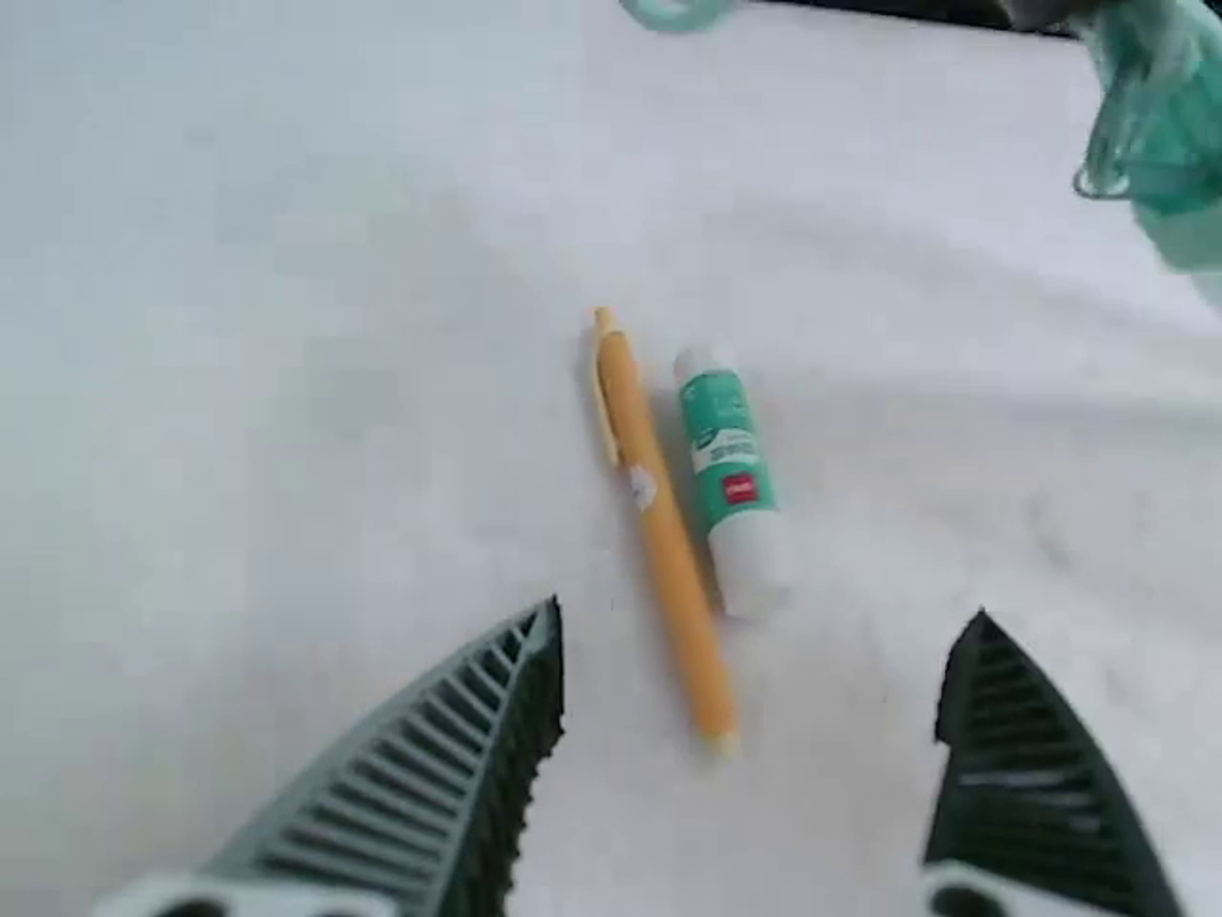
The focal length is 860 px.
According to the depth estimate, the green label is 271 millimetres from the camera.
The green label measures 21 millimetres across.
